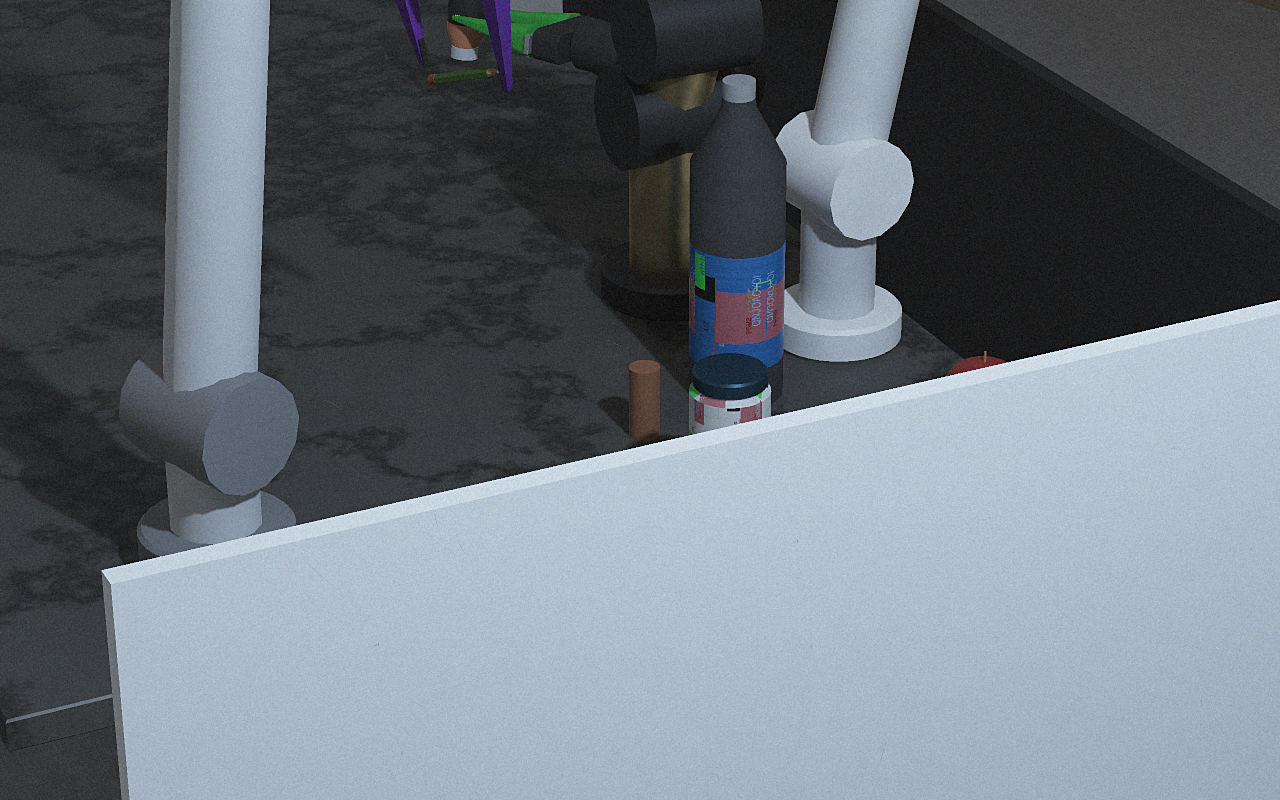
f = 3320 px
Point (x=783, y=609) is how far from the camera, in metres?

2.41 m.

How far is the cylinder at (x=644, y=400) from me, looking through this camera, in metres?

3.01 m.

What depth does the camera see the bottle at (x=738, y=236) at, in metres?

3.00 m.

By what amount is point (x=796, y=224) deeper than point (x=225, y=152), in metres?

1.39 m.

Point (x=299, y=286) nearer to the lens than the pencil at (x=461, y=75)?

No.

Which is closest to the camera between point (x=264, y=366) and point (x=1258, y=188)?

Point (x=264, y=366).

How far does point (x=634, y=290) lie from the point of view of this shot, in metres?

3.24 m.

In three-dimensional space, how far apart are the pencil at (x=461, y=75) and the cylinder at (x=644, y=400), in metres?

0.35 m.

